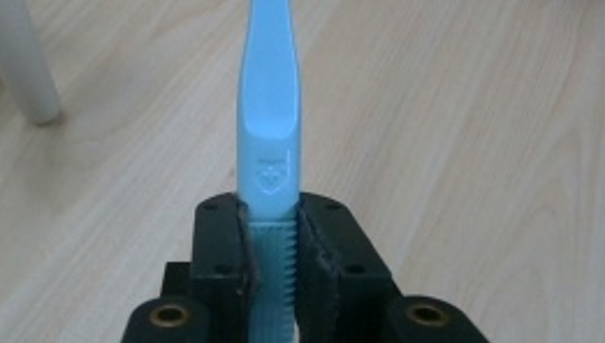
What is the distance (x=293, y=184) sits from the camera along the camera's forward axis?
99 mm

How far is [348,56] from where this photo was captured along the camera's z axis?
0.254 m

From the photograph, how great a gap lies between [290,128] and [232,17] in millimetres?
176

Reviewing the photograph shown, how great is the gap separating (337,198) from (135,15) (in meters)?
0.136

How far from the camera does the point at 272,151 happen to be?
0.318ft

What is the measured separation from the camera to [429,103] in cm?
24.9

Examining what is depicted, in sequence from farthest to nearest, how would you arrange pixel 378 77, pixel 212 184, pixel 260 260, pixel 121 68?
1. pixel 378 77
2. pixel 121 68
3. pixel 212 184
4. pixel 260 260

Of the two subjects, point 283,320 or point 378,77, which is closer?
point 283,320

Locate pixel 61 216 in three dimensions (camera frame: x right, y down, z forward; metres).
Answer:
(-0.097, 0.018, 0.192)

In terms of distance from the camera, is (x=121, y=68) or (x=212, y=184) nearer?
(x=212, y=184)

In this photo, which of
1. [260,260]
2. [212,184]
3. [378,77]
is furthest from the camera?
[378,77]

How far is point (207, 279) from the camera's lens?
73mm

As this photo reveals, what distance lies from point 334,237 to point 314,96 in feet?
0.520

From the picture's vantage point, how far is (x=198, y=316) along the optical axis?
6.7 centimetres

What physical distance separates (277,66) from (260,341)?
5.4 cm

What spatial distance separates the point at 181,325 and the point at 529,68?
0.819ft

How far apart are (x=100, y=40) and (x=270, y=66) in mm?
172

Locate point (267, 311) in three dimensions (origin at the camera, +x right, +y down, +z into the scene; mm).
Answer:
(-7, 28, 100)

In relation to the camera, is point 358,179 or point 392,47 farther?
point 392,47

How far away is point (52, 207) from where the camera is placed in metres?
0.193

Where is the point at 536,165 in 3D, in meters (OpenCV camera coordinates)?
(0.102, -0.002, 0.241)

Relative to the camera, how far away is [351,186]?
22.0 cm

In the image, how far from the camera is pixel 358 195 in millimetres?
219
